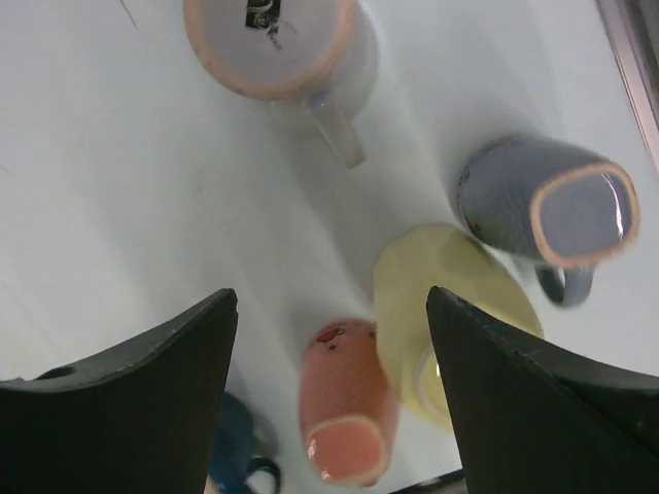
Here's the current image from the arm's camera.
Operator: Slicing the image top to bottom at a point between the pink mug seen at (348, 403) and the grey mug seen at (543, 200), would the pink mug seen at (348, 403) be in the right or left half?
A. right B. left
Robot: B
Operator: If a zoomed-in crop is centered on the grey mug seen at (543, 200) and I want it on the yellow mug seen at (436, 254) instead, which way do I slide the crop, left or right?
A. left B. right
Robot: A
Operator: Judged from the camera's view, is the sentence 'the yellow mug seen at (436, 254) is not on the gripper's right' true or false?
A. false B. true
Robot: A
